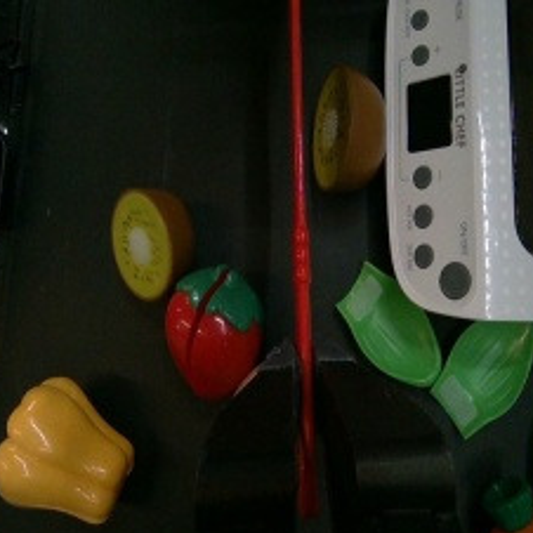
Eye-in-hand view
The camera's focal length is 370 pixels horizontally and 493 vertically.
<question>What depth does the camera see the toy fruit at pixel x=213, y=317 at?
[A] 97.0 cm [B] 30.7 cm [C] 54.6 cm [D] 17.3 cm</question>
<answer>D</answer>
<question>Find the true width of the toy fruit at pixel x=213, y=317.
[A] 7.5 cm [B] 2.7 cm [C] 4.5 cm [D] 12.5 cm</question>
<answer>C</answer>
